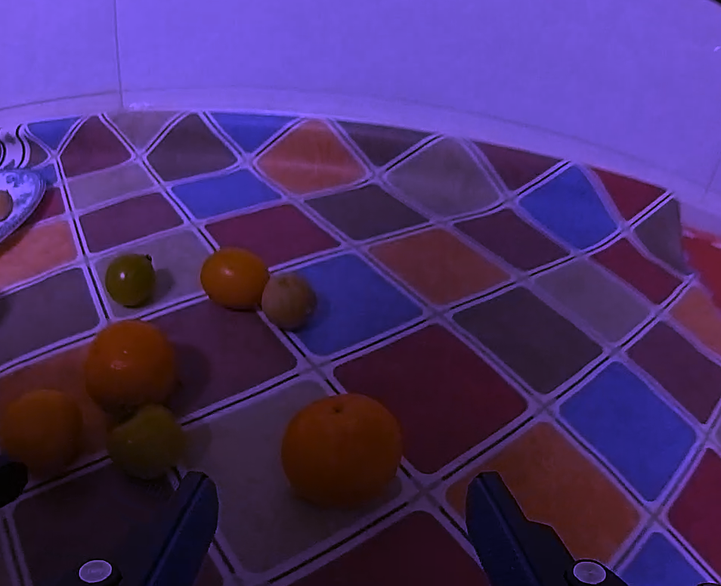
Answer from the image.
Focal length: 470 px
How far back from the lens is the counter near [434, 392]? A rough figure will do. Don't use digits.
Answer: Twenty centimetres
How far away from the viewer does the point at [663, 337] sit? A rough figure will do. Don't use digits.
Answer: Twenty-six centimetres
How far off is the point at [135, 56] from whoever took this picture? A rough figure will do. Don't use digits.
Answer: Thirty-six centimetres
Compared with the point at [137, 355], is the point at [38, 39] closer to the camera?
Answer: No
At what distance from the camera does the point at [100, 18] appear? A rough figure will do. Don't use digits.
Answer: Thirty-three centimetres
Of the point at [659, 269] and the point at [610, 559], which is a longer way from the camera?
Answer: The point at [659, 269]
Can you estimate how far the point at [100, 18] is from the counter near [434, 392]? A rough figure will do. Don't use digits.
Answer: Forty-three centimetres
